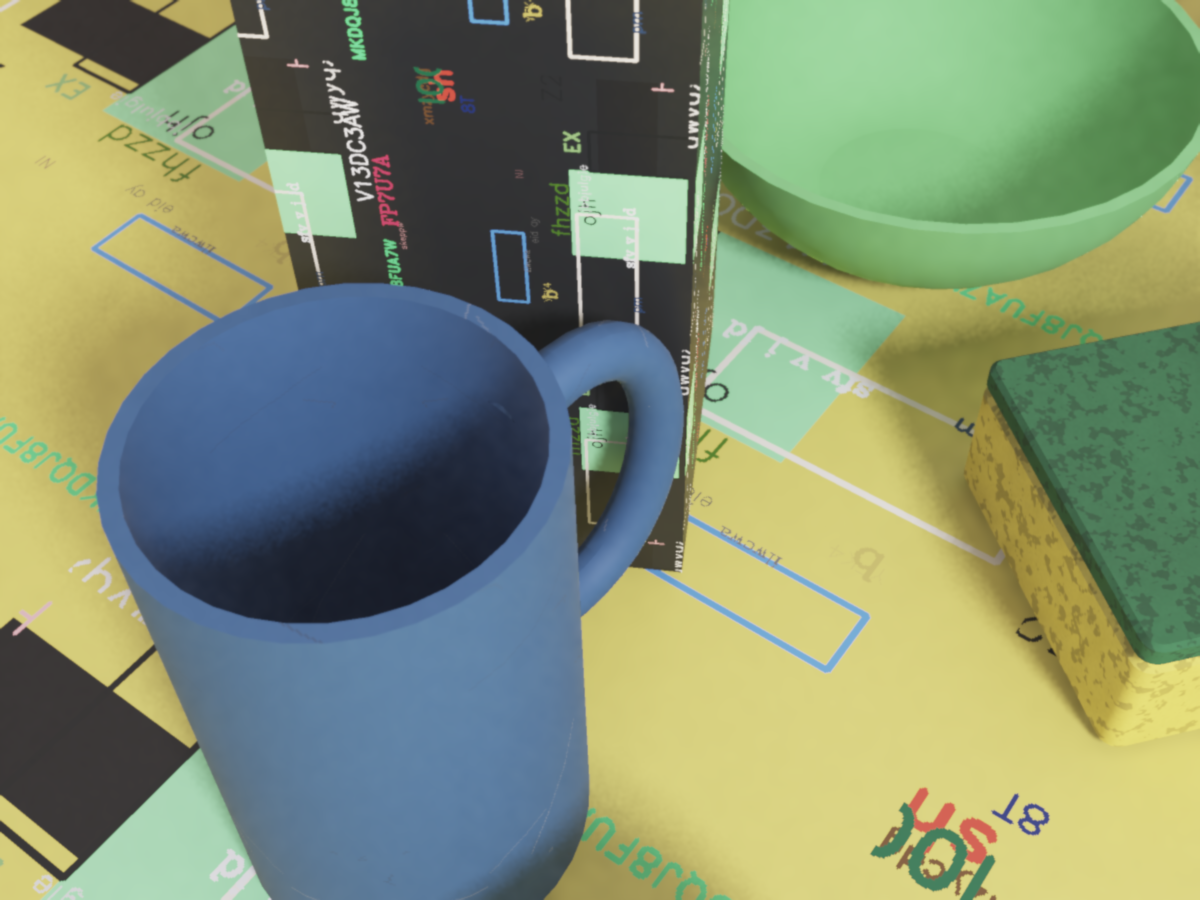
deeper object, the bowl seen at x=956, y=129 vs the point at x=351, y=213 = The bowl seen at x=956, y=129
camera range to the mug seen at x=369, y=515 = 26.7 centimetres
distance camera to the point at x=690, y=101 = 22.5 centimetres
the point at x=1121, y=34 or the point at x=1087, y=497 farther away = The point at x=1121, y=34
